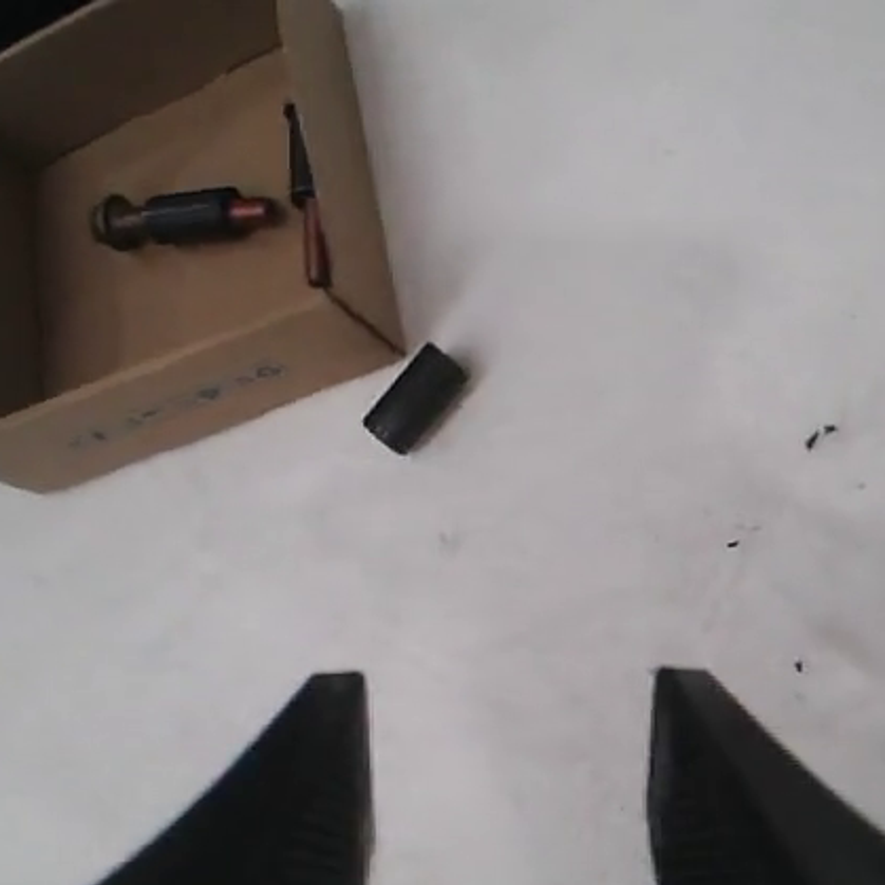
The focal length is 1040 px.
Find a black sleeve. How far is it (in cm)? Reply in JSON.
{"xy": [415, 400], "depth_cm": 31.2}
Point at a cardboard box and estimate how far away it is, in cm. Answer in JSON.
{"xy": [140, 412], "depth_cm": 32.8}
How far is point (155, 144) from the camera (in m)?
0.387
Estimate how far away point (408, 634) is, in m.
0.310
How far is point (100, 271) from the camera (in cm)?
38.5
